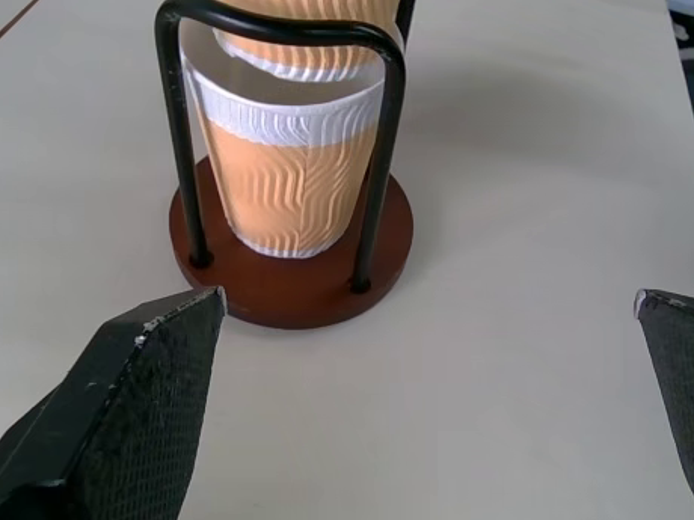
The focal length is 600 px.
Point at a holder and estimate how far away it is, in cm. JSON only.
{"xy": [319, 291], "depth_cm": 23.7}
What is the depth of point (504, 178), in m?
0.300
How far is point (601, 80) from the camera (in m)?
0.365
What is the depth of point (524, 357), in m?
0.242
